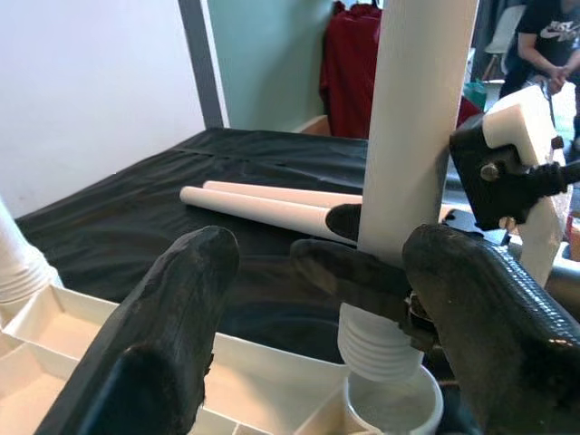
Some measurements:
(1) At what distance from the camera does the spot at pixel column 399, row 166 appear (centimeters)? Reply in plain English.
Solution: Close to 14.4 cm.
(2) What's the spatial distance between the spot at pixel column 553, row 135 and the spot at pixel column 370, row 162 (centimeters)? Reply in plain English.
Solution: roughly 7.4 cm
(3) How far is the spot at pixel column 370, row 162 from where the picture was taken (centimeters)? Reply in plain English.
Solution: It's 15.5 cm away.
(4) How far do you reckon the spot at pixel column 504, row 166 is from the spot at pixel column 399, row 166 (centimeters)? Reply in plain English.
Solution: Around 3.6 cm.
(5) Of the spot at pixel column 504, row 166 and the spot at pixel column 553, row 135, which sits deeper in the scene? Reply in plain English.
Solution: The spot at pixel column 553, row 135 is the more distant one.
(6) Estimate the camera's range to the spot at pixel column 426, row 147. In centimeters, please. Reply in plain English.
Solution: Maybe 13.9 cm.
(7) How far from the camera would you say the spot at pixel column 556, row 200 is (centimeters)? Reply in plain English.
Solution: 12.7 cm.
(8) Tell me how far into the scene the spot at pixel column 440, row 86 sits, measured from the camera. In centimeters, please. Reply in plain English.
Solution: I'd say 13.2 cm.
